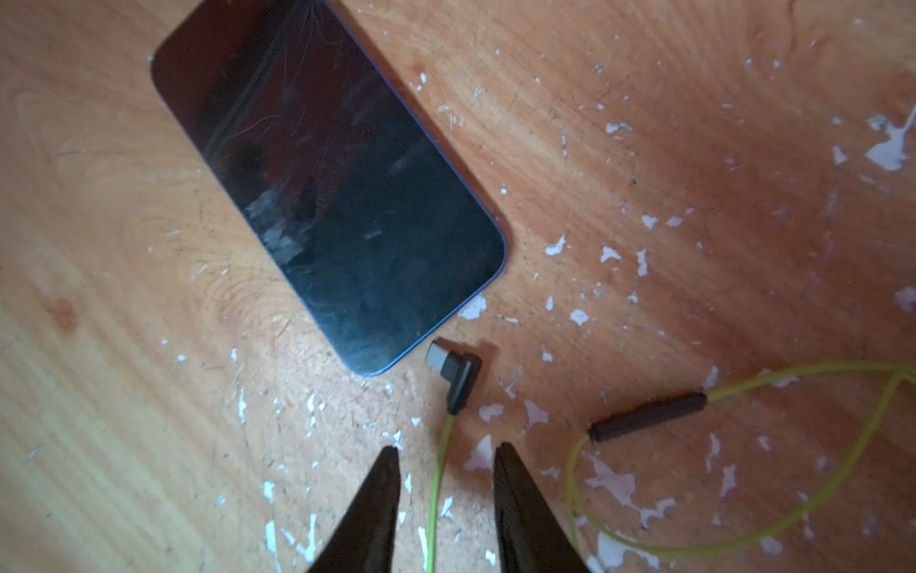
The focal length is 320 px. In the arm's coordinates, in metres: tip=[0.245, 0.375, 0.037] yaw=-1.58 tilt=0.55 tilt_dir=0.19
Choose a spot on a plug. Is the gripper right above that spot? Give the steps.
Plug: pixel (459, 366)
Where the gripper would land: (457, 436)
Offset right in the image ~ 0.001 m
Offset up in the image ~ 0.024 m
Image right, in the arm's axes = (cos(yaw), sin(yaw)) = (cos(-1.58), sin(-1.58)) = (-0.009, -1.000)
Image up, in the arm's axes = (-sin(yaw), cos(yaw)) = (1.000, -0.009)
Move = offset right * image right + offset up * image up = 0.001 * (-0.009, -1.000) + 0.024 * (1.000, -0.009) = (0.024, -0.001) m
Target = tip + move = (0.245, 0.375) + (0.024, -0.001) = (0.269, 0.374) m
Distance to move = sqrt(0.024**2 + (-0.001)**2) = 0.024 m
Lined up (within 0.02 m)? 0.024 >= 0.02, so no
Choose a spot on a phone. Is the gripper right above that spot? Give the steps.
Phone: pixel (377, 231)
Where the gripper would land: (457, 436)
Offset right in the image ~ -0.030 m
Offset up in the image ~ 0.069 m
Image right, in the arm's axes = (cos(yaw), sin(yaw)) = (cos(-1.58), sin(-1.58)) = (-0.009, -1.000)
Image up, in the arm's axes = (-sin(yaw), cos(yaw)) = (1.000, -0.009)
Move = offset right * image right + offset up * image up = -0.030 * (-0.009, -1.000) + 0.069 * (1.000, -0.009) = (0.069, 0.029) m
Target = tip + move = (0.245, 0.375) + (0.069, 0.029) = (0.314, 0.404) m
Distance to move = sqrt(0.069**2 + 0.029**2) = 0.075 m
Lined up (within 0.02 m)? 0.075 >= 0.02, so no
